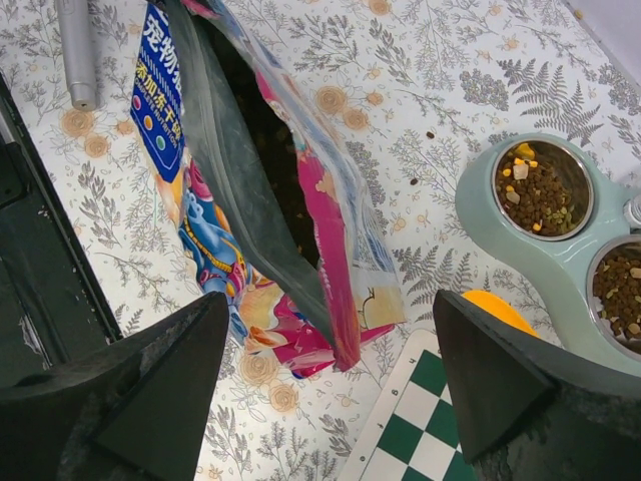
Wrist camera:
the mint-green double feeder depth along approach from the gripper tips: 19 cm
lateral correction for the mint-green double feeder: 23 cm to the right
